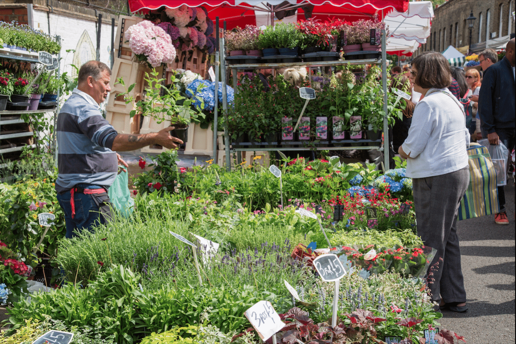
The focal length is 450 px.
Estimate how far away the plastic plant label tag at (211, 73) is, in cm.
606.2
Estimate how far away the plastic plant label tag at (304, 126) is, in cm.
493.4
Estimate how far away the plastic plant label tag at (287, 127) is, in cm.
497.3
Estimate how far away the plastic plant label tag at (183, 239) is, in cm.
209.0
